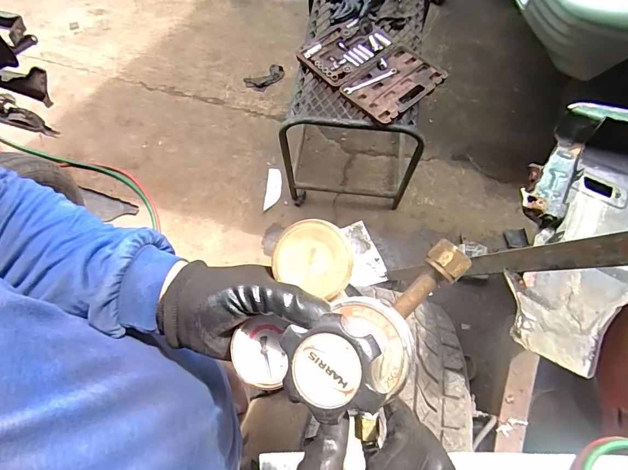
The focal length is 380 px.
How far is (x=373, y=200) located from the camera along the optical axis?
1564 mm

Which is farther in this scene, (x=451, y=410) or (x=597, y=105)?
(x=597, y=105)

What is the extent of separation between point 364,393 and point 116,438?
16.5 centimetres

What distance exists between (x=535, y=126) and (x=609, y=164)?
0.866 meters

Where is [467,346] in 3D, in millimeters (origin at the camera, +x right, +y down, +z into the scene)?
(560, 406, 1392)

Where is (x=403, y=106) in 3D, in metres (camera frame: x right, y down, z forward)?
(0.265, -0.377, 1.121)

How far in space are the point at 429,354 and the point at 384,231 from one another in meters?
0.916

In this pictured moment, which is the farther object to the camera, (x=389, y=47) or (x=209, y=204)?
(x=209, y=204)

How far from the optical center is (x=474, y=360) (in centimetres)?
134.4

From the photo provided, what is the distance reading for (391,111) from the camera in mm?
1110

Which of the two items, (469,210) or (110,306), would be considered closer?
(110,306)

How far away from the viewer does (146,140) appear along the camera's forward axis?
177.7cm

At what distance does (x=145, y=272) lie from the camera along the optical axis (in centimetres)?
32.5

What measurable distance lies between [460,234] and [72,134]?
1778 mm

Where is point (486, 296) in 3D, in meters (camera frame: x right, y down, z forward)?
(0.639, 0.228, 1.416)

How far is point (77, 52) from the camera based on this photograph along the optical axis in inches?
79.38

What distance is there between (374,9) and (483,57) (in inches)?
36.87

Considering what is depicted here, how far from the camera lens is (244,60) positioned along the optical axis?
6.417 feet

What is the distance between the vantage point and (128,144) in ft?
5.756

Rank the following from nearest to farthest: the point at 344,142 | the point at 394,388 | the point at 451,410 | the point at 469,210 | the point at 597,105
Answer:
the point at 394,388
the point at 451,410
the point at 597,105
the point at 469,210
the point at 344,142

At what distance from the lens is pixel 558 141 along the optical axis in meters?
0.783

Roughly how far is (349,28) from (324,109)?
1.125 feet

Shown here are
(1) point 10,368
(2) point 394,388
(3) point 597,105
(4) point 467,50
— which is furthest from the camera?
(4) point 467,50
